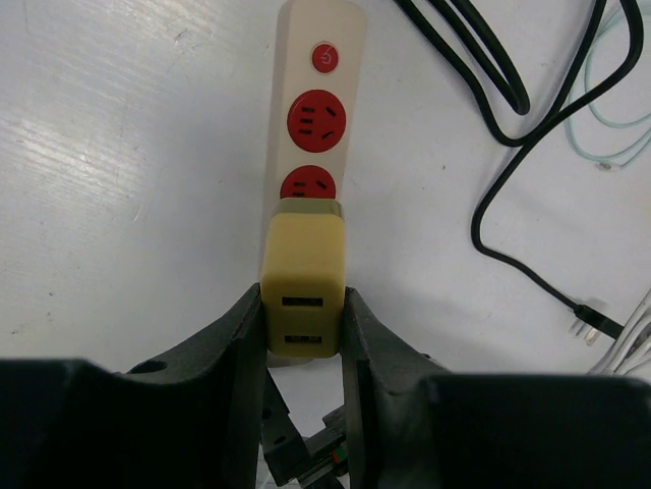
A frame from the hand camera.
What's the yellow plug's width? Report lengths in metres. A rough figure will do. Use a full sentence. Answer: The width across the yellow plug works out to 0.03m.
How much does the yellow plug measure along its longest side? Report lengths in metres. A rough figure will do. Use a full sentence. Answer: The actual length of the yellow plug is close to 0.06m.
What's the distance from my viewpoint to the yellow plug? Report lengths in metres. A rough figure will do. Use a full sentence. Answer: The yellow plug lies at roughly 0.13m from the camera.
